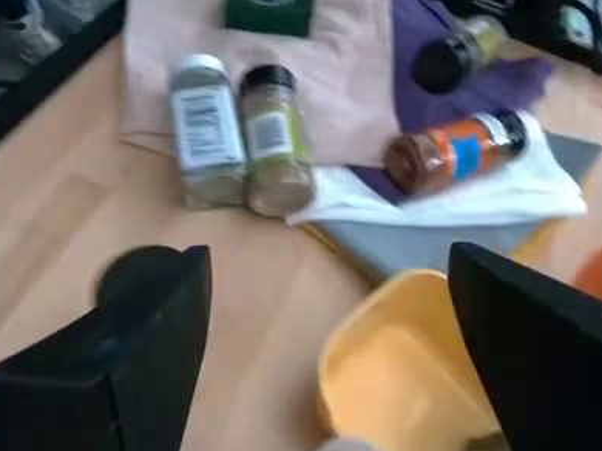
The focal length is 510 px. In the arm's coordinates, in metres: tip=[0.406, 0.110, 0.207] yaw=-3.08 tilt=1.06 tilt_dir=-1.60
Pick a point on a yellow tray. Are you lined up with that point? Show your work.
Yellow tray: at (403, 351)
Where the gripper would land if it went straight down: below the picture
Offset right in the picture ~ 0.099 m
Offset up in the picture ~ 0.068 m
Picture right, in the arm's axes = (cos(yaw), sin(yaw)) = (cos(-3.08), sin(-3.08)) = (-0.998, -0.062)
Picture up, in the arm's axes = (-sin(yaw), cos(yaw)) = (0.062, -0.998)
Move = offset right * picture right + offset up * picture up = 0.099 * (-0.998, -0.062) + 0.068 * (0.062, -0.998) = (-0.095, -0.074) m
Goal = tip + move = (0.406, 0.110) + (-0.095, -0.074) = (0.311, 0.036) m
Length of the move = sqrt((-0.095)**2 + (-0.074)**2) = 0.120 m
Lined up (within 0.02 m)? 0.120 >= 0.02, so no
